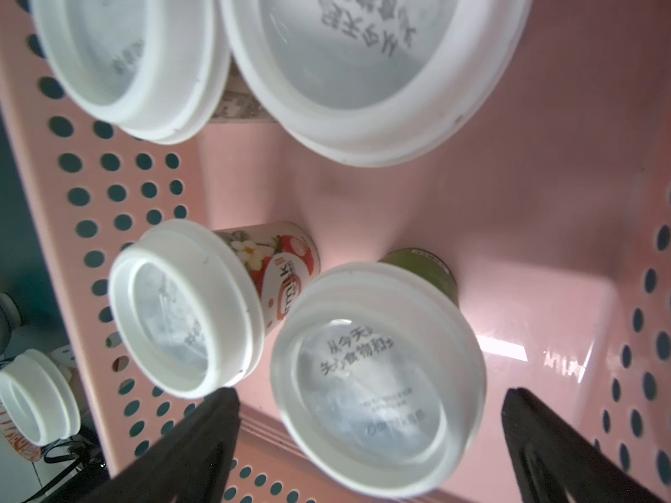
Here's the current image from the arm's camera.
[INFO] fingertip aim correction toward the pink basket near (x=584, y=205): Right by 8.9 cm, up by 5.0 cm
[INFO] offset from gripper axis to the yogurt lid near (x=377, y=367): Right by 0.3 cm, up by 1.8 cm
[INFO] fingertips to the pink basket along approach axis: 4.9 cm
